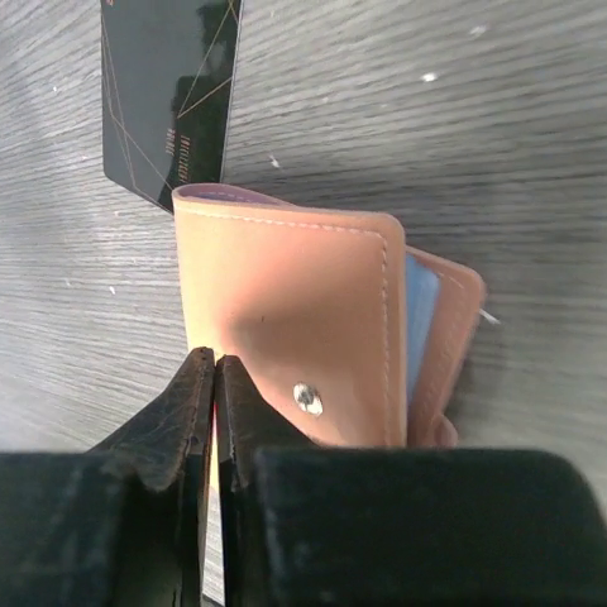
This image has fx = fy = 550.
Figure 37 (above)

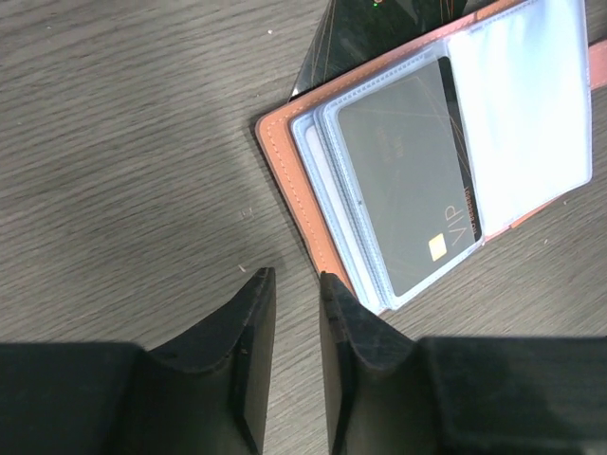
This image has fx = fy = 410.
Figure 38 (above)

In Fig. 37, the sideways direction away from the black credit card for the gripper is right.
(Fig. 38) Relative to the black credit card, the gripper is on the left.
